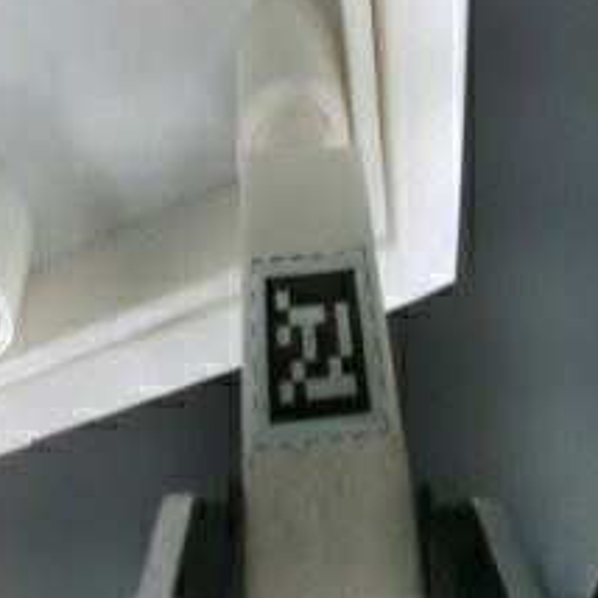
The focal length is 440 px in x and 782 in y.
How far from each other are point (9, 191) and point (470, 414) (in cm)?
23.1

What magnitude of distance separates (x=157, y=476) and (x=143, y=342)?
0.363 ft

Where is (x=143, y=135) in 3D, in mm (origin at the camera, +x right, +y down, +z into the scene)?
(-54, -32, 153)

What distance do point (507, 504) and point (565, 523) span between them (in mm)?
62

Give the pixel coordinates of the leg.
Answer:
[314,319]

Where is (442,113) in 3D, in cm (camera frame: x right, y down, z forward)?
(4.1, -3.0, 12.7)

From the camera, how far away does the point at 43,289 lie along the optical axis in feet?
0.553

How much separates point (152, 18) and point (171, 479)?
0.544 ft

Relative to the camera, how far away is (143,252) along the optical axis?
0.163 metres

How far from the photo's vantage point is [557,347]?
0.763 ft

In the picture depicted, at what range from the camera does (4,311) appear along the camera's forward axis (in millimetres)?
149

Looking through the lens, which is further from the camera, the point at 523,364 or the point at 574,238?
the point at 523,364

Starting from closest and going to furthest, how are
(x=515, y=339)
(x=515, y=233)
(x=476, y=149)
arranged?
(x=476, y=149)
(x=515, y=233)
(x=515, y=339)

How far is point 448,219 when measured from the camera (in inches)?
5.74

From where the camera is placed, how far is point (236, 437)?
9.64 inches

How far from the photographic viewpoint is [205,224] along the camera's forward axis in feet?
0.528

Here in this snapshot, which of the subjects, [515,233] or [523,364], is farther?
[523,364]

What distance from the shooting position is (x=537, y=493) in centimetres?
30.7
